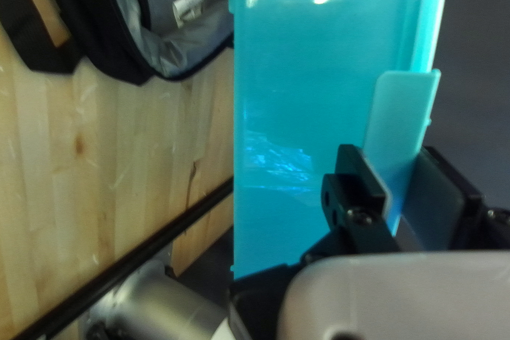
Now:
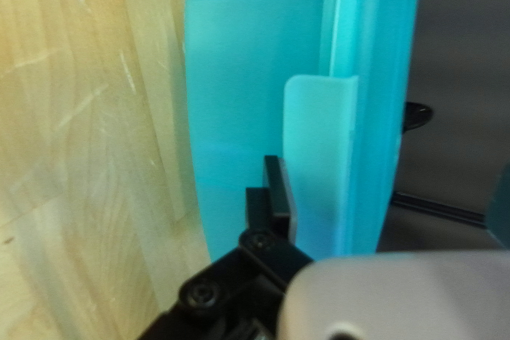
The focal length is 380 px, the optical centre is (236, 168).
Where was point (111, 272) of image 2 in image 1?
out of view
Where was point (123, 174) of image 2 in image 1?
out of view
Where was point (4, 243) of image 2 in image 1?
out of view
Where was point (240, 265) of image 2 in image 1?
on the gripper
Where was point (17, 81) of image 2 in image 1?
out of view
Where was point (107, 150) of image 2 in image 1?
out of view
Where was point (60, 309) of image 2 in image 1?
out of view
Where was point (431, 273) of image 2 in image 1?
on the gripper
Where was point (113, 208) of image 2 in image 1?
out of view
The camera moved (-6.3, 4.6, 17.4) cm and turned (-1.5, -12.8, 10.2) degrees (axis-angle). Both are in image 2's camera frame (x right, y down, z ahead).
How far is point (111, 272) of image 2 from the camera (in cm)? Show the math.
Same point in image 1: out of view, so can't triangulate
Estimated depth: about 19.9 cm
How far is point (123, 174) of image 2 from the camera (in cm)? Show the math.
Same point in image 1: out of view, so can't triangulate
Estimated depth: about 19.2 cm
